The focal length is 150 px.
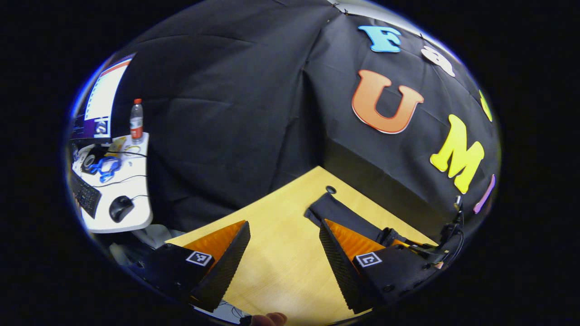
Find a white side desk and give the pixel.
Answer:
(136,214)

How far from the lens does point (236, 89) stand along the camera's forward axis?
1.760ft

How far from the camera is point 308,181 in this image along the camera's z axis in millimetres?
649

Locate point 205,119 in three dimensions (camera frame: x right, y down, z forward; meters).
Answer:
(-0.375, -0.236, 0.540)

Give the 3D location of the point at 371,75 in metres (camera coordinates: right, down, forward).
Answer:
(0.387, -0.481, 0.474)

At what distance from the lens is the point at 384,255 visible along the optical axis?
6.2cm

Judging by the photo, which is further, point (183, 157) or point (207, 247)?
point (183, 157)

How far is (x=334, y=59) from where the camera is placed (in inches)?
20.48

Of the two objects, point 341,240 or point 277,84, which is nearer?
point 341,240

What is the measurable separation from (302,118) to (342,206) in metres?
0.532

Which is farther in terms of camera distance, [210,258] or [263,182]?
[263,182]

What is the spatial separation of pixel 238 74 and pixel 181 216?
99.3 centimetres

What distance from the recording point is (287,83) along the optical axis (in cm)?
63.0

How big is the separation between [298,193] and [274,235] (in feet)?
0.741

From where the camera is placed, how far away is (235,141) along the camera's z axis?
671mm

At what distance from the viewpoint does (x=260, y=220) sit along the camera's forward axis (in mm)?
387

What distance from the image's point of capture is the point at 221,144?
2.120 ft

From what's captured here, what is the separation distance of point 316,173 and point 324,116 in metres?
0.334
